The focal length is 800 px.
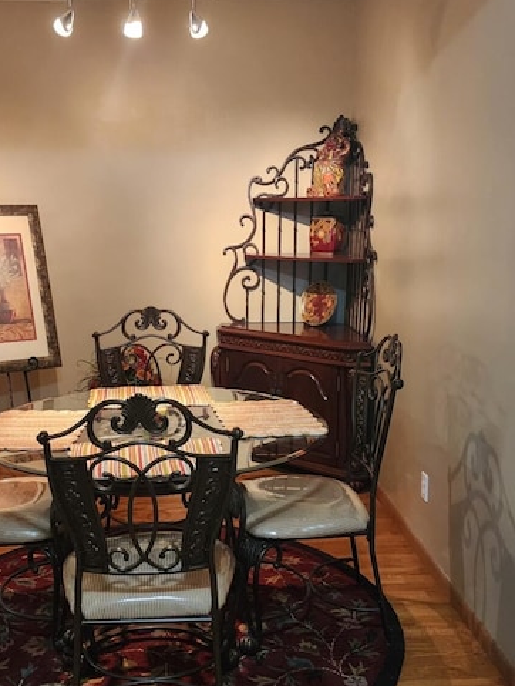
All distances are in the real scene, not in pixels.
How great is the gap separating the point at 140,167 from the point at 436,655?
3.04 metres

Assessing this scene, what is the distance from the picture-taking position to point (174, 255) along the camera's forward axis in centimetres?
462

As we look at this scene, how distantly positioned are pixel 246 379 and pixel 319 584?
1.43 m

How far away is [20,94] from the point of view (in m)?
4.42

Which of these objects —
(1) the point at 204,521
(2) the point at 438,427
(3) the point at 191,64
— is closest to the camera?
(1) the point at 204,521

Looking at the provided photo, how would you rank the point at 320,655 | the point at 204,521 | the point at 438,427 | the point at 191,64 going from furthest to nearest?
the point at 191,64, the point at 438,427, the point at 320,655, the point at 204,521

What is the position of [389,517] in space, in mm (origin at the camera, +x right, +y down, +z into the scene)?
(630, 837, 3844)

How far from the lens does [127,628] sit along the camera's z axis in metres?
2.75

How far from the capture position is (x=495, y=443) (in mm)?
2603

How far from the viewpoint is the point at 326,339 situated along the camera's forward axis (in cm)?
406

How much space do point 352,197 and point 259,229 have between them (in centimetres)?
70

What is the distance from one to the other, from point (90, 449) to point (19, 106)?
8.77 feet

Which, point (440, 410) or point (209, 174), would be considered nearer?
point (440, 410)

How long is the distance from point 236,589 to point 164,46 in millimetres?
3026

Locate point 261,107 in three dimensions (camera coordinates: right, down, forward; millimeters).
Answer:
(18, -1332, 4540)

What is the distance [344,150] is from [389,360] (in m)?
1.77

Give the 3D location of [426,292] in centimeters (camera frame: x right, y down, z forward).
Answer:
(68, -20, 326)

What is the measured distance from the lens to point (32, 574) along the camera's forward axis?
10.6ft

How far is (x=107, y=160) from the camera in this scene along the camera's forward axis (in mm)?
4520

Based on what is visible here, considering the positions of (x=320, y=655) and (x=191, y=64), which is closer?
(x=320, y=655)

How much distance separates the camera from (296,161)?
4.52 m

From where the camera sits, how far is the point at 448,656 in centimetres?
267

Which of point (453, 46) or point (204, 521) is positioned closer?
point (204, 521)
